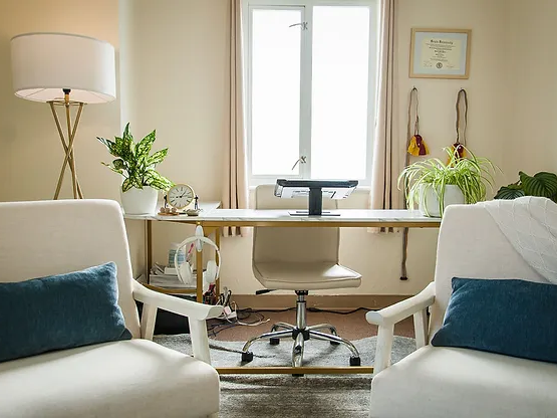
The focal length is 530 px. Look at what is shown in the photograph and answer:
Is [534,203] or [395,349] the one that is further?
[395,349]

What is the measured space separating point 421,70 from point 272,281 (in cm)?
199

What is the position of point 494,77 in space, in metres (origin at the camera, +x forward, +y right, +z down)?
(3.65, 1.50, -0.91)

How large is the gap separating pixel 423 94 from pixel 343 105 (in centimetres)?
55

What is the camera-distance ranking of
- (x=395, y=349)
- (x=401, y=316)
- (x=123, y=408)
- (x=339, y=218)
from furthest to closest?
(x=395, y=349) → (x=339, y=218) → (x=401, y=316) → (x=123, y=408)

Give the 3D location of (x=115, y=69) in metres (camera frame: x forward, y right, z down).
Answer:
(3.06, -0.94, -0.81)

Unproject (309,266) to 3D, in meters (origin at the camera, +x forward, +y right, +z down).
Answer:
(2.74, 0.16, 0.30)

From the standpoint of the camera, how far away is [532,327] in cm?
158

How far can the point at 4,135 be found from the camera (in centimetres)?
305

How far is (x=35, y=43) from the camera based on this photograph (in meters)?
2.41

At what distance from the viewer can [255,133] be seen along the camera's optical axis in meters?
3.72

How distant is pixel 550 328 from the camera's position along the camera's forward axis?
61.3 inches

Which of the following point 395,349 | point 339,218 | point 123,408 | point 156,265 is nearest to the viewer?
point 123,408

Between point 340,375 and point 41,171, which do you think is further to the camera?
point 41,171

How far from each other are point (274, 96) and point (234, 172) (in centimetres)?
63

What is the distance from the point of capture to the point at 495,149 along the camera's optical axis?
370cm

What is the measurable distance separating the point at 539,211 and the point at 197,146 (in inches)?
92.7

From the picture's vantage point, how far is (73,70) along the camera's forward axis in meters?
2.45

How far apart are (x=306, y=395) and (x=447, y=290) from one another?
797 mm

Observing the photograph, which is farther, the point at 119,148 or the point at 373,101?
the point at 373,101

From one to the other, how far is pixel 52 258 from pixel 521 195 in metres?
2.41

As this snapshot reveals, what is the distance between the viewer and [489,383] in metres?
1.43

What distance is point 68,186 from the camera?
308 cm
